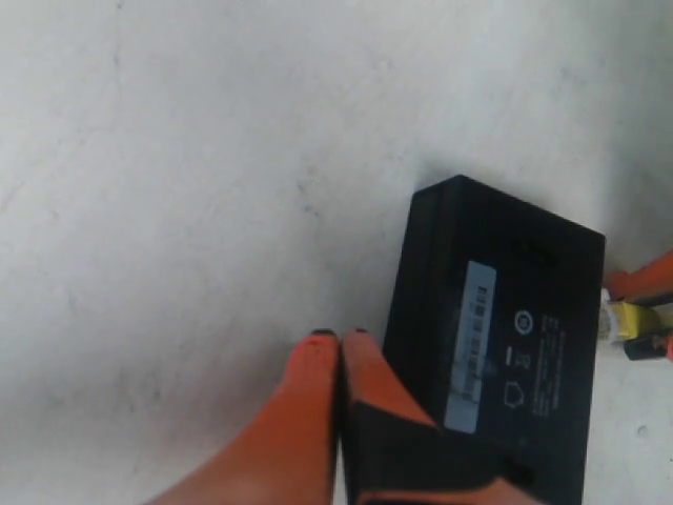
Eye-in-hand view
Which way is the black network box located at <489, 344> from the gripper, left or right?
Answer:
right
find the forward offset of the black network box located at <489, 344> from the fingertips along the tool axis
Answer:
about 0.7 cm
